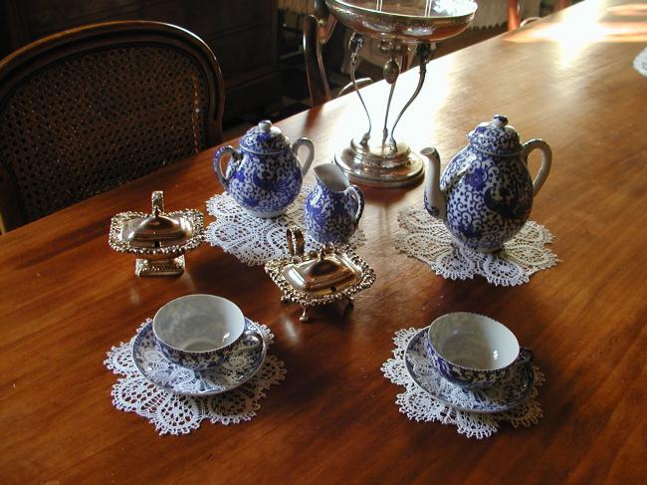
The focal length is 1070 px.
<question>Find the distance between the blue and white saucer at <194, 377> and the camera.
A: 2.11 m
B: 1.23 m</question>
<answer>B</answer>
<question>the depth at the silver footed stand at <386, 148>?
A: 0.85 m
B: 3.35 m
C: 1.68 m</question>
<answer>C</answer>
<question>What's the range from the camera to the blue and white teapot at <486, 186>?
A: 2.91 m
B: 1.41 m</question>
<answer>B</answer>
<question>Between the sugar bowl lid at <156, 227> and the white lace doily at <185, 405>, how far is it?
A: 0.28 m
B: 0.45 m</question>
<answer>A</answer>
<question>need distance the silver footed stand at <386, 148> to the white teacup at <201, 331>
A: 0.29 m
B: 0.53 m
C: 0.16 m
D: 0.09 m</question>
<answer>B</answer>
<question>The blue and white saucer at <194, 377> is how far from the blue and white teapot at <486, 186>?
A: 0.46 m
B: 0.28 m</question>
<answer>A</answer>
<question>Depth of the white lace doily at <185, 405> from the viewer?
A: 0.75 m
B: 1.20 m</question>
<answer>B</answer>
